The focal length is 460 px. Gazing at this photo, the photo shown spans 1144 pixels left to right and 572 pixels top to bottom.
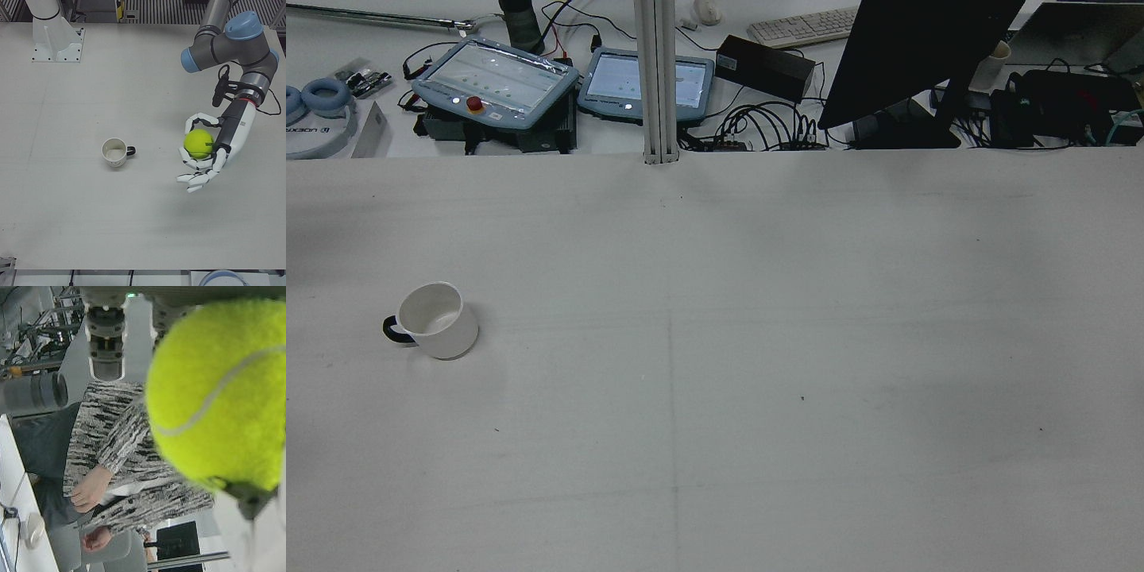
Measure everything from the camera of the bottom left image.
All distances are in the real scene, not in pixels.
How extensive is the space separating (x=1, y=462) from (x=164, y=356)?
1.118 metres

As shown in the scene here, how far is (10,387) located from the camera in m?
0.903

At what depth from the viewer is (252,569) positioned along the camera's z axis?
0.302ft

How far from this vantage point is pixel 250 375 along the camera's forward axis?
0.327 feet

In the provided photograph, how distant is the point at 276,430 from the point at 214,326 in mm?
27

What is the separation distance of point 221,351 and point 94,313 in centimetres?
10.7

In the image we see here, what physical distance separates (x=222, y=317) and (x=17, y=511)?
1186 mm

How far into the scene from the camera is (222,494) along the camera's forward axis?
107mm

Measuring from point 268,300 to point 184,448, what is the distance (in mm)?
38

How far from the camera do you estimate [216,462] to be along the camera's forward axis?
107 mm

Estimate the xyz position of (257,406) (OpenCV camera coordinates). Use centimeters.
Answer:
(2.6, -0.5, 10.0)

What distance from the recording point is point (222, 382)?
10.2 cm

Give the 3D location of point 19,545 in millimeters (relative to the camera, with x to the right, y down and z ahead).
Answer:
(-310, 295, 1188)

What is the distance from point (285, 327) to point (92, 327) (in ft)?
0.417

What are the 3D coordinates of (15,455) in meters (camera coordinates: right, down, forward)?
(-0.342, 0.072, 1.266)

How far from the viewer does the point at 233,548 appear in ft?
0.339

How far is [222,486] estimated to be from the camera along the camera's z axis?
107mm

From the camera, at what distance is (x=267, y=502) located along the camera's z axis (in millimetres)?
88
